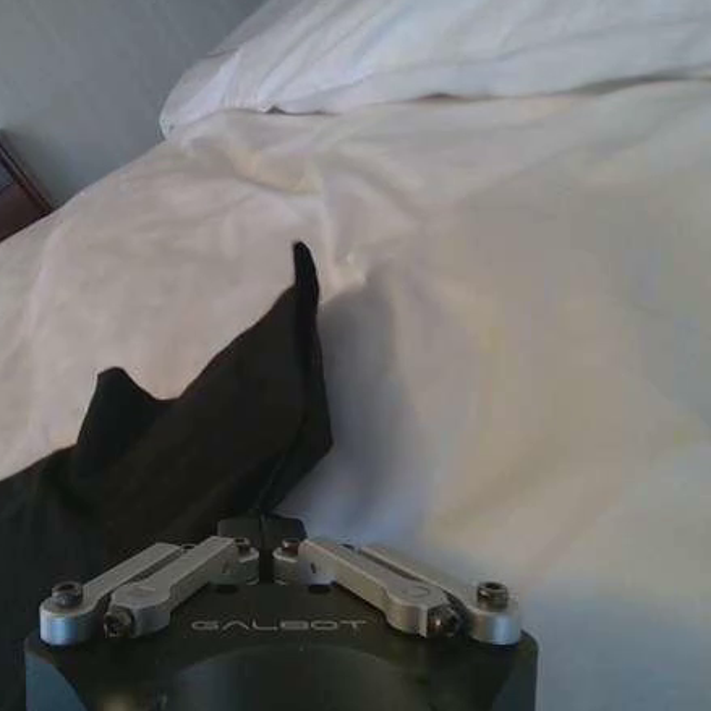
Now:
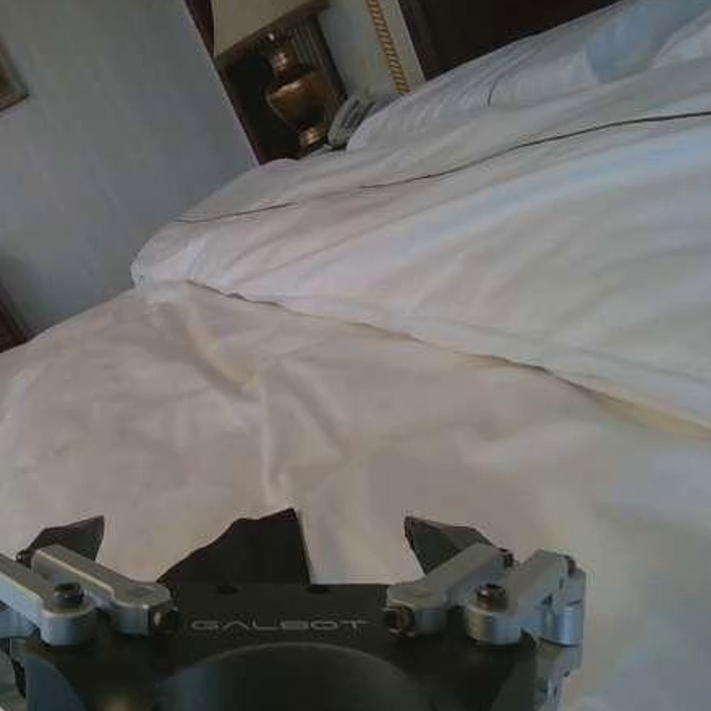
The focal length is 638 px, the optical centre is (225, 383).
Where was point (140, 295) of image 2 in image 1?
[171, 141]
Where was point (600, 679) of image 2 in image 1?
out of view
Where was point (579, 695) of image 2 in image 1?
out of view
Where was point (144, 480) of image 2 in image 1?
[193, 289]
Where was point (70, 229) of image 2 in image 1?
[92, 99]
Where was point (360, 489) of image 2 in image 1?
[449, 238]
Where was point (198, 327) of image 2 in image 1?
[237, 148]
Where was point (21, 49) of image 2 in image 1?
out of view
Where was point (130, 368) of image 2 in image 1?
[167, 195]
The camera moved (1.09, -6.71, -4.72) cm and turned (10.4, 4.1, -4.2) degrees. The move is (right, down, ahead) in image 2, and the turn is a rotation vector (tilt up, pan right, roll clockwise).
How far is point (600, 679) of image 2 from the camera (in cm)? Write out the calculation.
Same point in image 1: out of view, so can't triangulate
Depth by eye: about 21.4 cm
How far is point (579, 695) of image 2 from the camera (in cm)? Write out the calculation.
Same point in image 1: out of view, so can't triangulate
Depth by eye: about 21.3 cm
